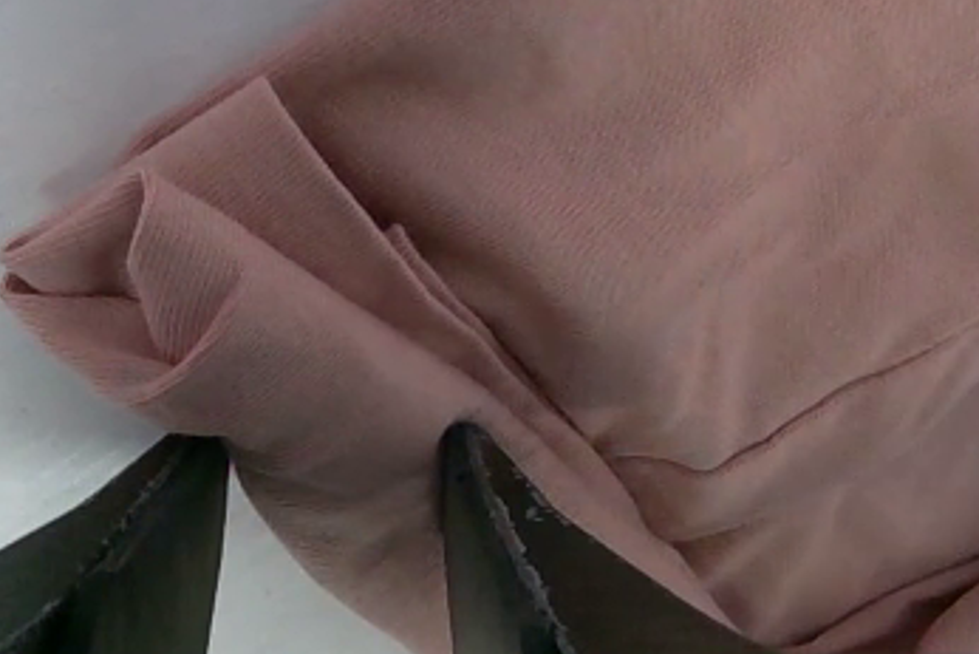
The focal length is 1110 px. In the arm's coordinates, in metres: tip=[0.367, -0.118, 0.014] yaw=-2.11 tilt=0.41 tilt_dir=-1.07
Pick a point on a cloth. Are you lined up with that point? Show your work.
Cloth: pixel (810, 165)
Where the gripper would land: (331, 444)
Offset right in the picture: about 0.065 m
Offset up in the picture: about 0.034 m
Picture right, in the arm's axes = (cos(yaw), sin(yaw)) = (cos(-2.11), sin(-2.11)) = (-0.513, -0.858)
Picture up, in the arm's axes = (-sin(yaw), cos(yaw)) = (0.858, -0.513)
Move = offset right * picture right + offset up * picture up = 0.065 * (-0.513, -0.858) + 0.034 * (0.858, -0.513) = (-0.004, -0.073) m
New position = tip + move = (0.367, -0.118) + (-0.004, -0.073) = (0.363, -0.191) m
Distance to move = sqrt((-0.004)^2 + (-0.073)^2) = 0.073 m
Lined up (within 0.02 m)? 0.073 >= 0.02, so no
